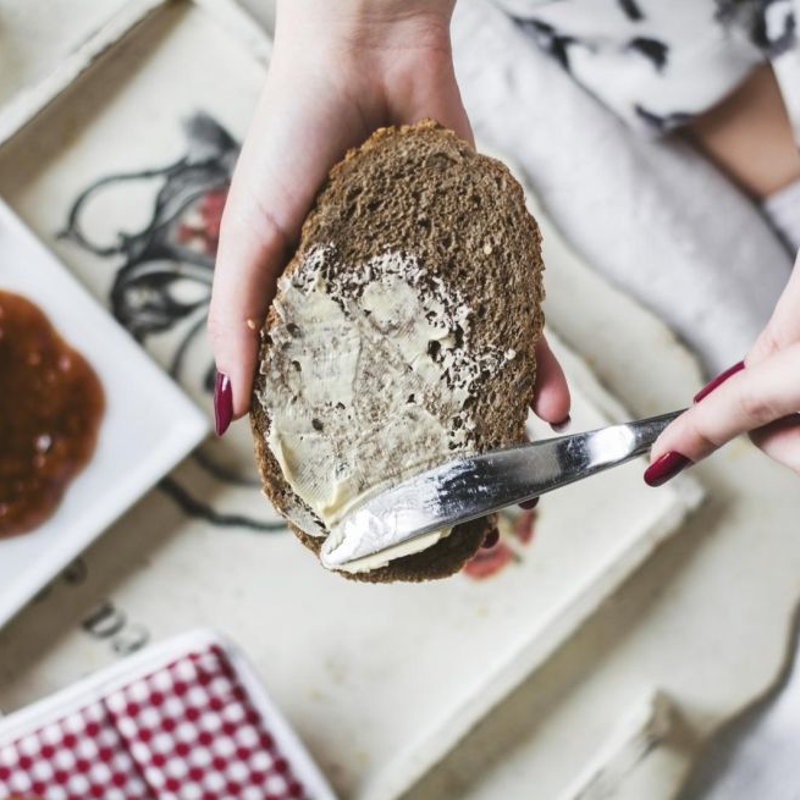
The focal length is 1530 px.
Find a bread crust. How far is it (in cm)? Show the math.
Location: (452, 248)
Edge pixels: (423, 578), (437, 123)
Apparent span = √((437 − 423)² + (578 − 123)²) = 455 px
Physical span ≈ 14.3 cm
Distance = focal length × physical span / apparent span = 1530 × 14.3 / 455 = 48.1 cm
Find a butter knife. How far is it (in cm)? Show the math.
Location: (483, 486)
Edge pixels: (319, 555), (680, 413)
Apparent span = √((680 − 319)² + (555 − 413)²) = 388 px
Physical span ≈ 11.7 cm
Distance = focal length × physical span / apparent span = 1530 × 11.7 / 388 = 46.1 cm
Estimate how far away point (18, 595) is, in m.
0.576
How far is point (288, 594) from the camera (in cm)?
59.6
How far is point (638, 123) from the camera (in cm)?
61.2
